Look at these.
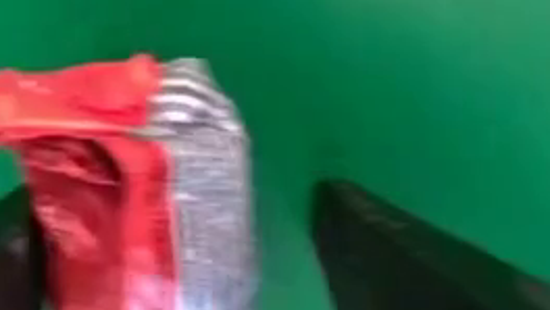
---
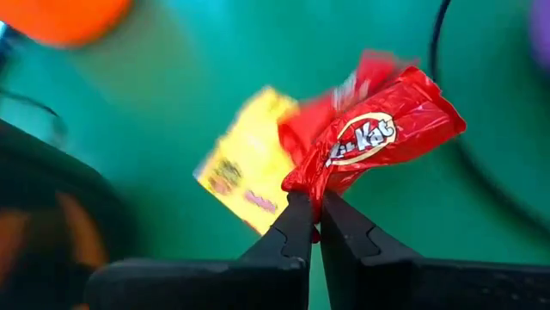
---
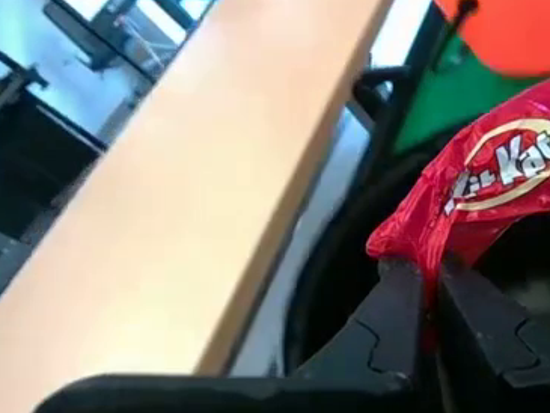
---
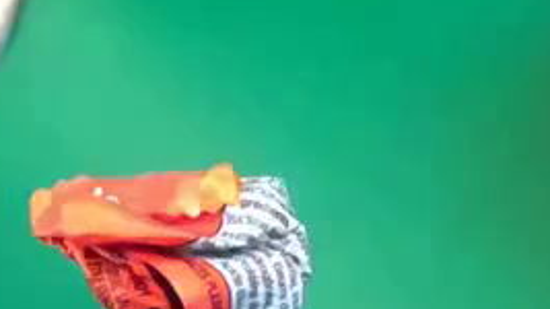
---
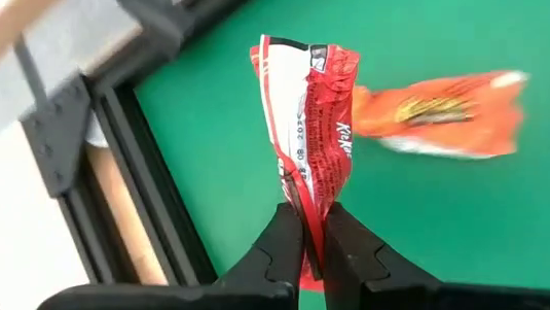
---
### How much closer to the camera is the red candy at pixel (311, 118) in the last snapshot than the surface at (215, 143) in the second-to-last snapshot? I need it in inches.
6.3 in

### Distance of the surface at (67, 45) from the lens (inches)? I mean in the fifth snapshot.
approximately 8.7 in

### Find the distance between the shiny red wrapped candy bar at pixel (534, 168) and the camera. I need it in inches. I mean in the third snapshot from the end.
approximately 3.6 in

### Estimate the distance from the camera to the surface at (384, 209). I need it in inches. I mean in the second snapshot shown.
approximately 5.7 in

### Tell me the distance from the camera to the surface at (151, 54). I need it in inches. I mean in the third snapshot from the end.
approximately 157.6 in

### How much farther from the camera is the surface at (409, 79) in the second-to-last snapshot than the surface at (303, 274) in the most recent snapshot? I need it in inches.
6.8 in

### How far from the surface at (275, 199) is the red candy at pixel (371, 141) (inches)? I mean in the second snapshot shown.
approximately 3.0 in

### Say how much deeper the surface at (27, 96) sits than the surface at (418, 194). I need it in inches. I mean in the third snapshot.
approximately 118.4 in

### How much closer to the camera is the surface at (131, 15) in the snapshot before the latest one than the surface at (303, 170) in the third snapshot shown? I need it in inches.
11.3 in

